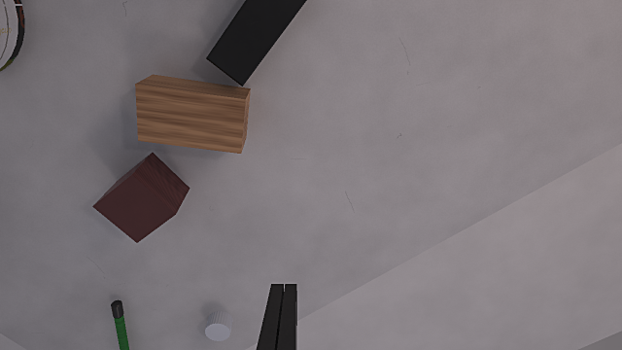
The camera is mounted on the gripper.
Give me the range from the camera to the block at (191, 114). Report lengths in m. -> Around 0.210 metres.
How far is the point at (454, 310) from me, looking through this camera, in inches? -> The depth is 12.9 inches.
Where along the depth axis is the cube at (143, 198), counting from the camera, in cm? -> Around 22.4 centimetres.
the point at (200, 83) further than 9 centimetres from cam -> yes
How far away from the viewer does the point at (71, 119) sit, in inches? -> The point at (71, 119) sits about 9.3 inches away.
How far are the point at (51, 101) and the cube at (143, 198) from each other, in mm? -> Roughly 87 millimetres.
